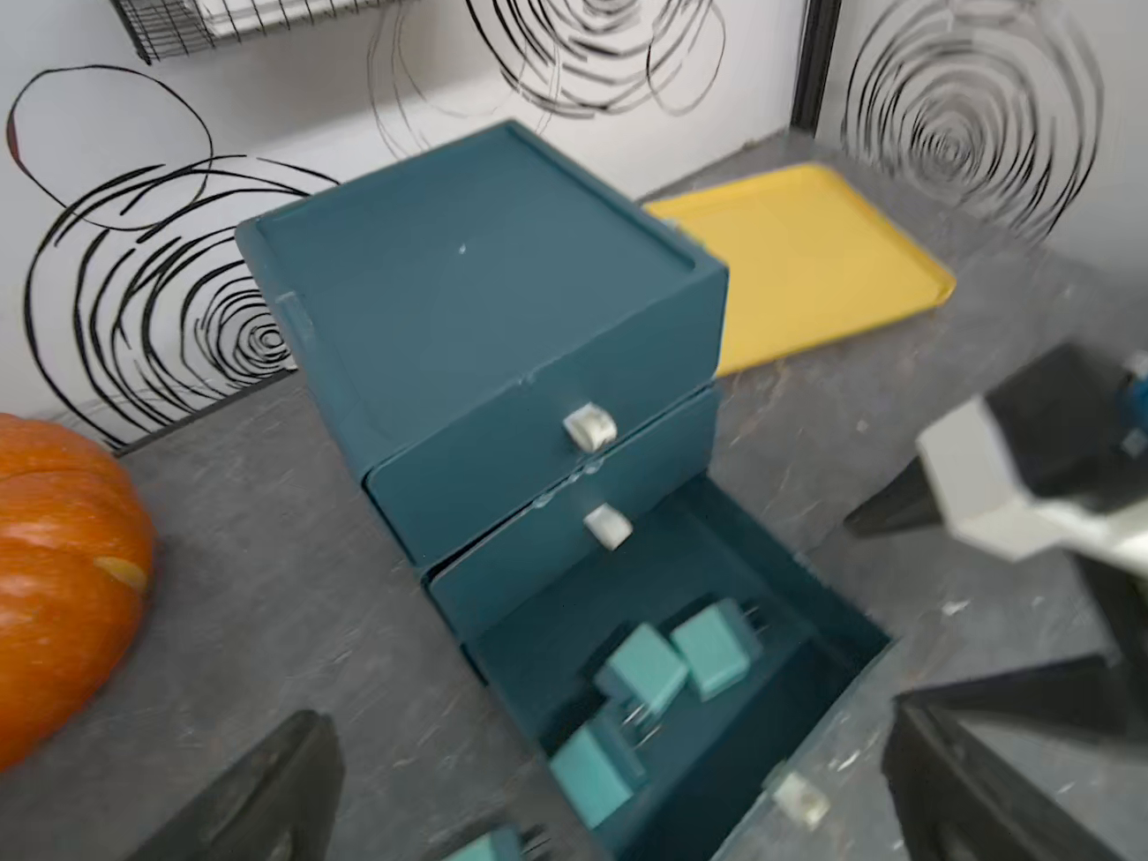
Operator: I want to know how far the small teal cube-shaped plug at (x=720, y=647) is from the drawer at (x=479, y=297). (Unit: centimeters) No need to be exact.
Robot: 24 centimeters
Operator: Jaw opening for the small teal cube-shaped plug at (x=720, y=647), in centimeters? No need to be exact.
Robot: 5 centimeters
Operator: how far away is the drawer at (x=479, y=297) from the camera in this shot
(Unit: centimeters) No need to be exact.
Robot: 28 centimeters
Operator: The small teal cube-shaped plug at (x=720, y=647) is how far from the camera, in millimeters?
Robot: 364 millimeters
